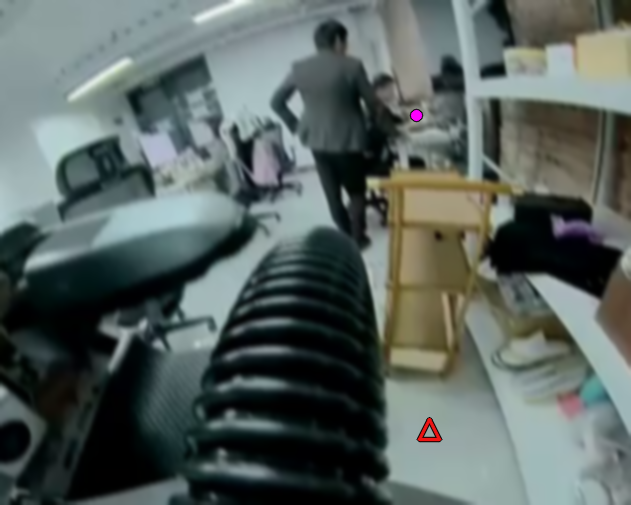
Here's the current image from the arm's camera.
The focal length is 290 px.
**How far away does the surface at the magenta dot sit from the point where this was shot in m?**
2.51

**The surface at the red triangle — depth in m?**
0.88

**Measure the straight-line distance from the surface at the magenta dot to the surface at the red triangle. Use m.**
2.48

